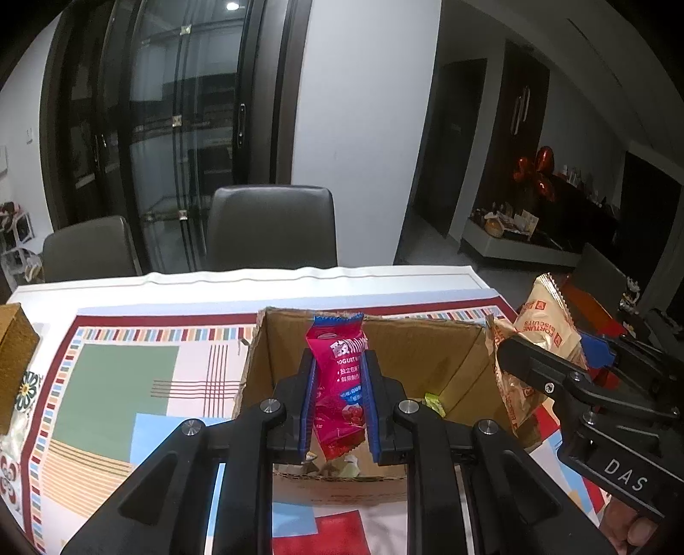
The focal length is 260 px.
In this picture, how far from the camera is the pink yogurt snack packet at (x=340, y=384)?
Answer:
0.112 metres, roughly.
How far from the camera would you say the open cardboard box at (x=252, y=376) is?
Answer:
Maybe 0.188 metres.
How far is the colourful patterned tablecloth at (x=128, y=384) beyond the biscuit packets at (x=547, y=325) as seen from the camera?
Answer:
I'd say 0.172 metres.
